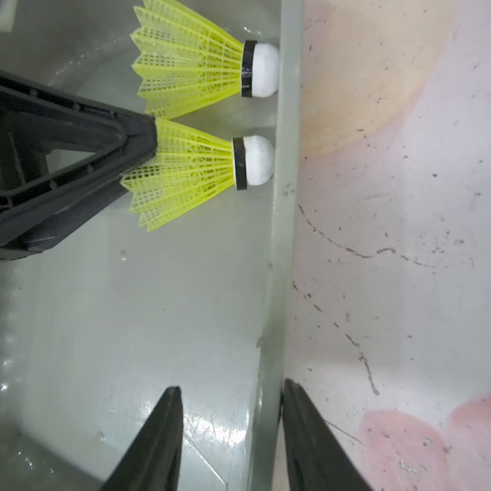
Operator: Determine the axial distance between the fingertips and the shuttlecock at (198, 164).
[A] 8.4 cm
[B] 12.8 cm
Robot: A
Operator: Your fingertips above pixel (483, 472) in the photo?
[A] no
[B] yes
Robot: B
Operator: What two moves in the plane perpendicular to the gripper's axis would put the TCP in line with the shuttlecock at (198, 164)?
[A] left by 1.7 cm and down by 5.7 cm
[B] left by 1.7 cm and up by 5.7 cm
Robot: B
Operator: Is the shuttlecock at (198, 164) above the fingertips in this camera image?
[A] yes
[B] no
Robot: A
